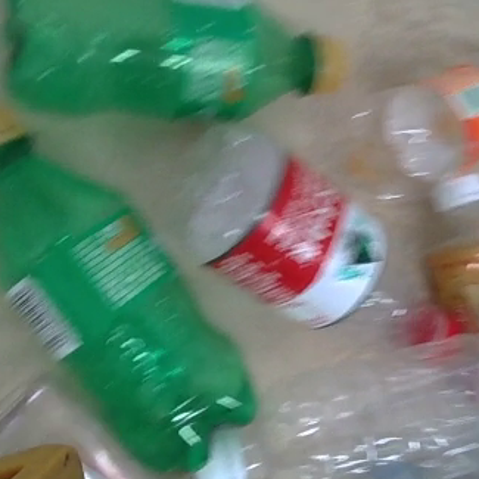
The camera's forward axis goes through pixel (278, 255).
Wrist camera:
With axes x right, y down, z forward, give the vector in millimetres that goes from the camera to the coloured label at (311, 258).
(14, 1, 240)
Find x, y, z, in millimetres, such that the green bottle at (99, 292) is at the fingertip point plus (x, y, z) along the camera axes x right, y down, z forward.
(-65, -21, 112)
